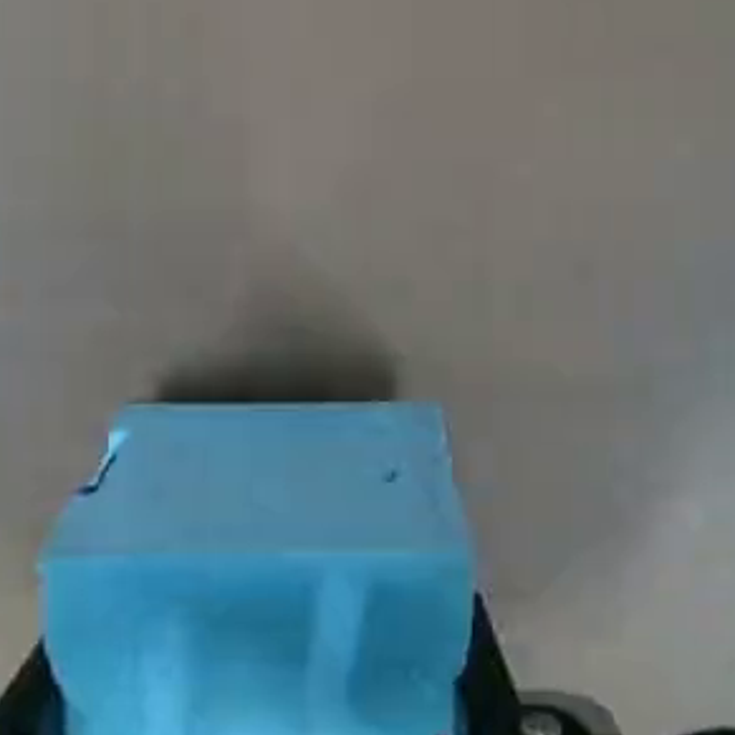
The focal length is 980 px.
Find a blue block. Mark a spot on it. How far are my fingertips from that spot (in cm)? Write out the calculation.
Where the fingertips would meet: pixel (280, 627), depth ≈ 15.6 cm
Blue block: pixel (261, 584), depth ≈ 12.6 cm
Forward = object depth - fingertip depth = 12.6 - 15.6 = -3.0 cm
Right of the fingertips ≈ -0.1 cm
Down from the fingertips ≈ -1.6 cm
Distance = sqrt(forward^2 + right^2 + down^2) = sqrt((-3.0)^2 + (-0.1)^2 + (-1.6)^2) = 3.4 cm
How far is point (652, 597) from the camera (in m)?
0.206
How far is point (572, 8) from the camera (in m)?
0.178
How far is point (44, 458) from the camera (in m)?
0.193
